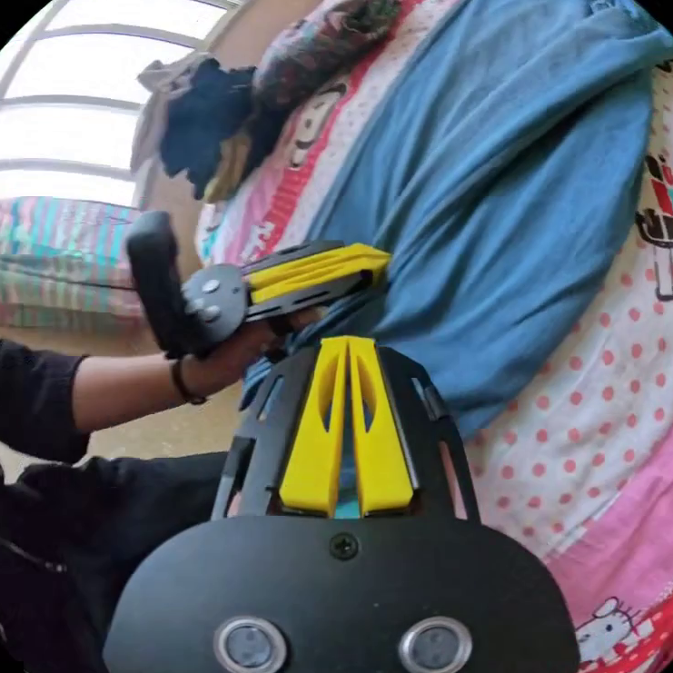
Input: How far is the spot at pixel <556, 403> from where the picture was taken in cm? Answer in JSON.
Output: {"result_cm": 11.6}
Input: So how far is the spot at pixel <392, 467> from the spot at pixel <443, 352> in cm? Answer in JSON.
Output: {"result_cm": 12.0}
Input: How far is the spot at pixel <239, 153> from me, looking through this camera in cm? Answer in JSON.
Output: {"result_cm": 45.2}
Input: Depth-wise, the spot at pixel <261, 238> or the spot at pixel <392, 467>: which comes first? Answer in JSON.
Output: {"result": "spot at pixel <392, 467>"}
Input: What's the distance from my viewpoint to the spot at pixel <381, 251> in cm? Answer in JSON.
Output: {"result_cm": 21.2}
